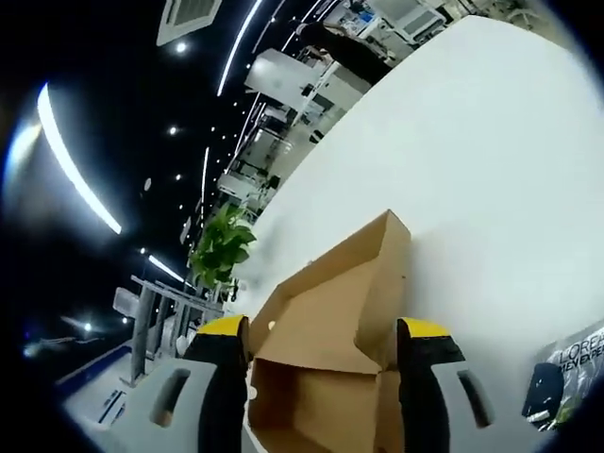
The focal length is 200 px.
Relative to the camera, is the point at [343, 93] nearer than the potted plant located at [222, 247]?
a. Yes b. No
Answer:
b. No
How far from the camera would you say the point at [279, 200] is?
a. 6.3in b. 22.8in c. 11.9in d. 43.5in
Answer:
d. 43.5in
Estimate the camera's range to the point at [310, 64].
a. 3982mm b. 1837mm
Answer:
a. 3982mm
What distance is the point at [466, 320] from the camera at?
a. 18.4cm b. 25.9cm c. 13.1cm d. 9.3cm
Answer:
c. 13.1cm
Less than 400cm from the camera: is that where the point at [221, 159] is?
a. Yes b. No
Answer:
b. No
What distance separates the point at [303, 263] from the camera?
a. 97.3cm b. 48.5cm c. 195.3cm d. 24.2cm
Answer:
b. 48.5cm
